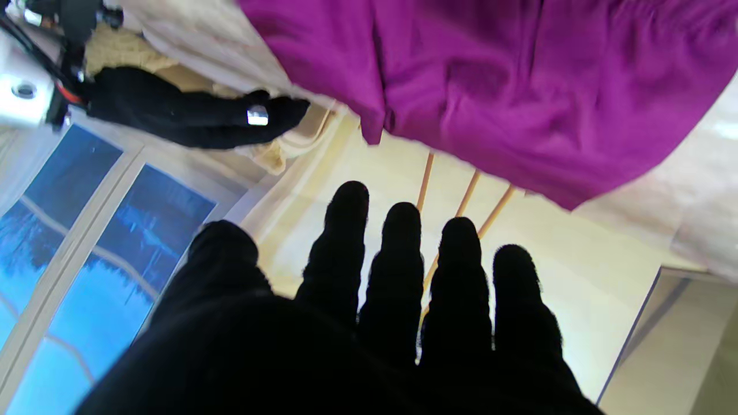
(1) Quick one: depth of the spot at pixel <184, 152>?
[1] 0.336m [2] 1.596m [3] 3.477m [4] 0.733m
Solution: 4
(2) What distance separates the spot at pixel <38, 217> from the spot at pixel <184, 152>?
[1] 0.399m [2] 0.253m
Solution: 1
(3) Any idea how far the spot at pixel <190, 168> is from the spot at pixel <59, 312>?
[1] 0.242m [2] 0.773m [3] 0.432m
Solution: 3
